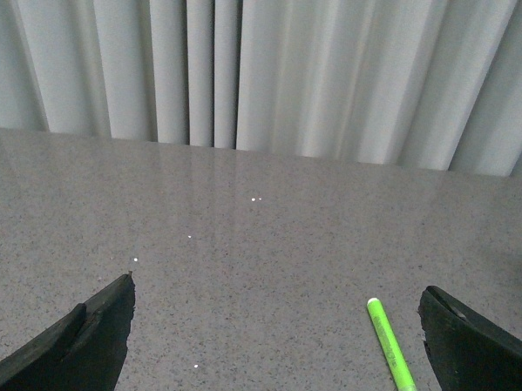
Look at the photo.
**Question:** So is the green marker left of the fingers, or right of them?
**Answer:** Right.

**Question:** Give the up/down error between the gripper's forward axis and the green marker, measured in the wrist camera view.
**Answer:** Down: 0.200 meters.

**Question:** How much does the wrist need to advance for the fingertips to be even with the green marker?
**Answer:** 0.133 meters.

